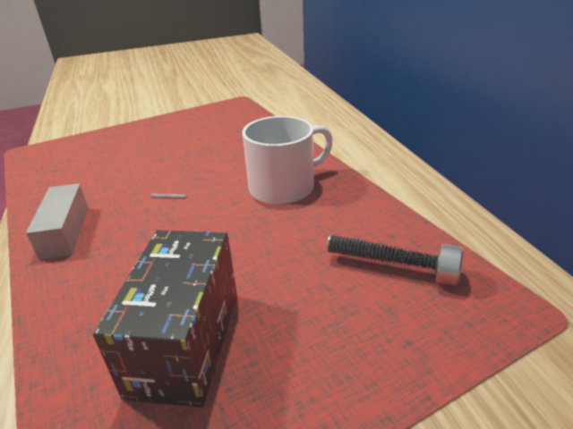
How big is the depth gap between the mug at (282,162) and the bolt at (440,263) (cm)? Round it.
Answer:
12 centimetres
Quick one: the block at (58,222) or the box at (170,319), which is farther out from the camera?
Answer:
the block
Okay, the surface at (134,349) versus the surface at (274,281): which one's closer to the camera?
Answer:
the surface at (134,349)
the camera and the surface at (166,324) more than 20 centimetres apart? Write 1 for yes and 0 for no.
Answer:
1
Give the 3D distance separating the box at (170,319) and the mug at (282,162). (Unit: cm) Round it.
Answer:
27 centimetres
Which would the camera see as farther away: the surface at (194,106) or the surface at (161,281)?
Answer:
the surface at (194,106)
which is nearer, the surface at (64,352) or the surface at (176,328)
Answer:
the surface at (176,328)
